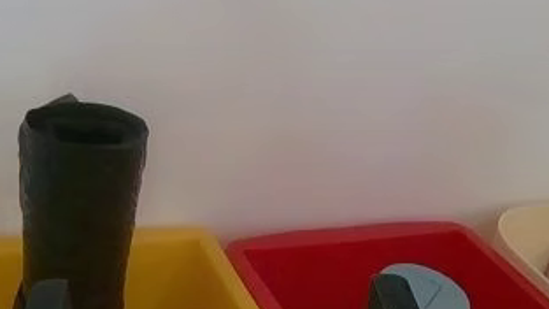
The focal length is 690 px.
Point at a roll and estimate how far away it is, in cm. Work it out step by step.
Pixel: (81, 262)
Edges: (24, 259), (125, 273)
Span in the image = √((125 - 24)² + (273 - 259)²) = 102 px
True span ≈ 4.6 cm
Depth = focal length · true span / span in the image = 690 · 4.6 / 102 = 31.1 cm
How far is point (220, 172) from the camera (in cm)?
41.3
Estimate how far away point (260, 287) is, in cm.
39.5
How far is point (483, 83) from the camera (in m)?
0.422
